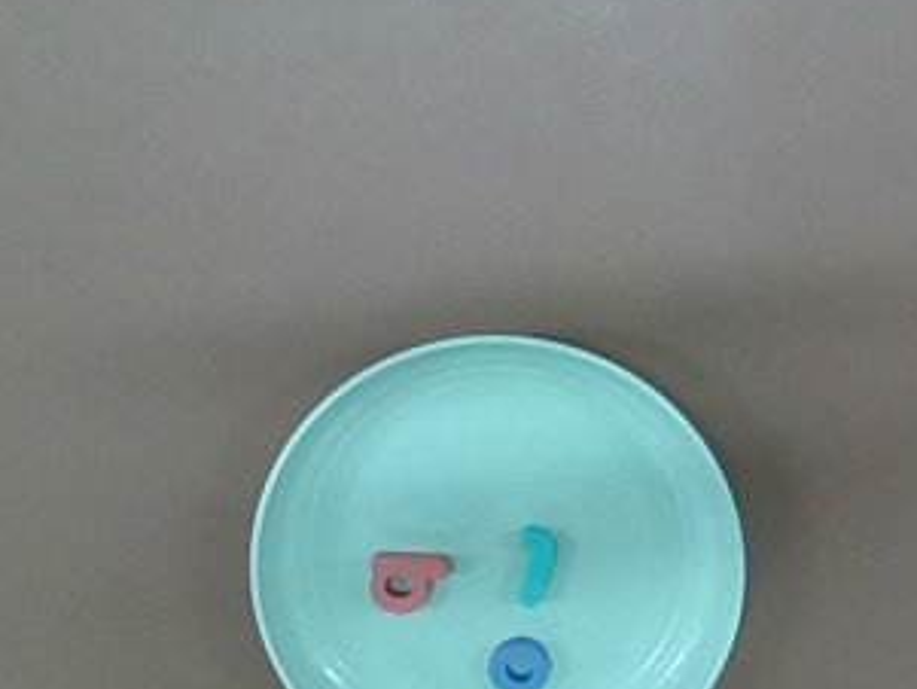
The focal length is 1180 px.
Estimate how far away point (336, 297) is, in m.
0.478
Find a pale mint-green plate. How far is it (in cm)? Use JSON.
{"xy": [458, 443], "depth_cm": 48.4}
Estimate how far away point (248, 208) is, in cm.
47.2
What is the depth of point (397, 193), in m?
0.471
